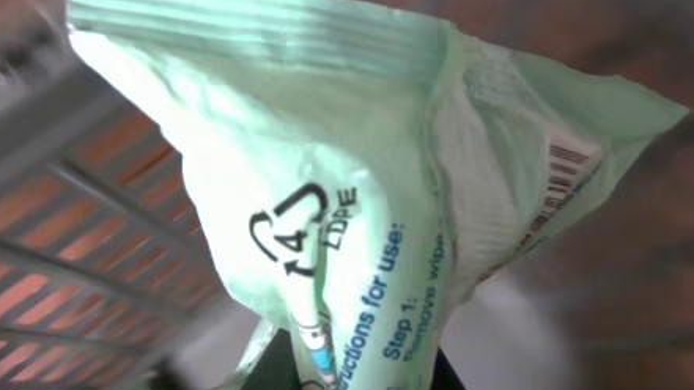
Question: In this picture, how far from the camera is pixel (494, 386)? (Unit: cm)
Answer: 33.2 cm

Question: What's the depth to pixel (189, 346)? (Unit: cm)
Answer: 33.4 cm

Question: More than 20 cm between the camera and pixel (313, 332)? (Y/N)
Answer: N

